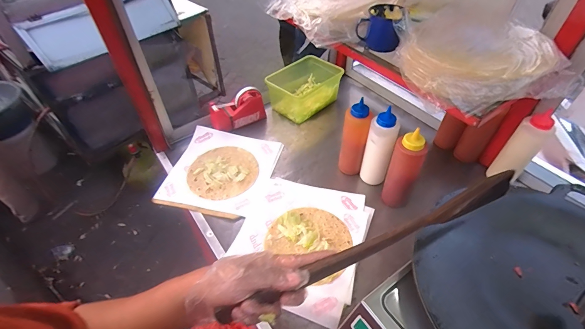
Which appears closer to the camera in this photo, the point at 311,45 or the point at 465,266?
the point at 465,266

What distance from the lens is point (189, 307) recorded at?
0.351 m

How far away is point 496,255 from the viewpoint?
46.0 cm

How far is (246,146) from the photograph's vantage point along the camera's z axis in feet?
2.823

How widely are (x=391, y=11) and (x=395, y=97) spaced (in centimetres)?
44.8

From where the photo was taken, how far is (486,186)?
1.374 ft

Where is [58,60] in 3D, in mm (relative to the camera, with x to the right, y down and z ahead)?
(-1077, -478, 1392)

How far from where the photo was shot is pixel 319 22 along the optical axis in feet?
2.102

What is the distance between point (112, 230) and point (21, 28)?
1.174 metres

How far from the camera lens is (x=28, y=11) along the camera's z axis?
1.407m

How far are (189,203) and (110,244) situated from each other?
151.1 centimetres

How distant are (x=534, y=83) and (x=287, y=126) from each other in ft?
1.938

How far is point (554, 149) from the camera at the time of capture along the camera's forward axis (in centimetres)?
107.4

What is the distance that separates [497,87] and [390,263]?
0.353 metres

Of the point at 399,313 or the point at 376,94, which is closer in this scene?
the point at 399,313

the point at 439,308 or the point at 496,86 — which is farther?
the point at 496,86

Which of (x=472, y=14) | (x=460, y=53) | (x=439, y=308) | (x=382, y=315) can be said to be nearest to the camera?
(x=439, y=308)

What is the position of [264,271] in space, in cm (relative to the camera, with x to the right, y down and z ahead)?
(-3.1, 12.2, 34.4)

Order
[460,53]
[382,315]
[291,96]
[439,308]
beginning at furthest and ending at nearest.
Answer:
[291,96]
[460,53]
[382,315]
[439,308]

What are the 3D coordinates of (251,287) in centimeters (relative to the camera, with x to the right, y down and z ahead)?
(-4.6, 13.7, 33.6)

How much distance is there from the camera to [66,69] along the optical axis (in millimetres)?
1453

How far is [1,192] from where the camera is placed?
175.0cm

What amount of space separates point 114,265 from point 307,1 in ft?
6.129
